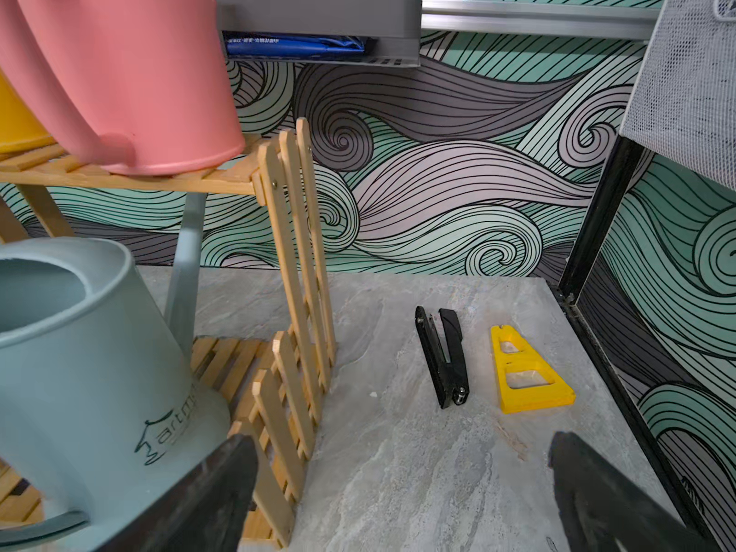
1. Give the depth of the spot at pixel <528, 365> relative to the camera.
Roughly 40.5 cm
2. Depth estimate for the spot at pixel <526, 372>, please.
Roughly 40.4 cm
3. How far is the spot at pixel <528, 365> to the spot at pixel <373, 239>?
Roughly 33.4 cm
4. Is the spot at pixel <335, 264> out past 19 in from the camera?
Yes
